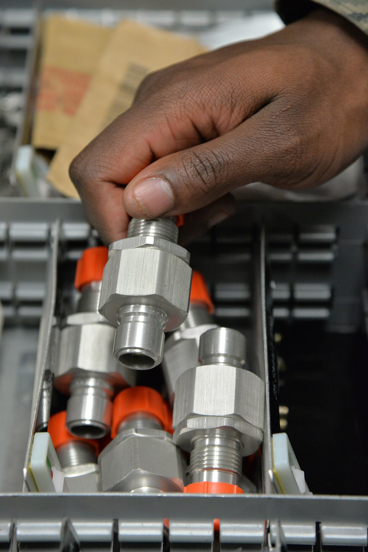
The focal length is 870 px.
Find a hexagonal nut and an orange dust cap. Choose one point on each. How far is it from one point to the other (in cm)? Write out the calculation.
Hexagonal nut: pixel (146, 283), depth ~ 30.8 cm
Orange dust cap: pixel (140, 405), depth ~ 33.7 cm
Offset in the image plane ~ 4.7 cm
Depth offset = 33.7 - 30.8 = 2.9 cm
Total distance = sqrt(offset in the image plane**2 + depth offset**2) = sqrt(4.7**2 + 2.9**2) = 5.5 cm
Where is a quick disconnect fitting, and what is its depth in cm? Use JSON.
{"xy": [89, 356], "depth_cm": 34.0}
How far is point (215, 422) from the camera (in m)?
0.307
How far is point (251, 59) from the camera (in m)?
0.359
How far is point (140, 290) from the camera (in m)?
0.308
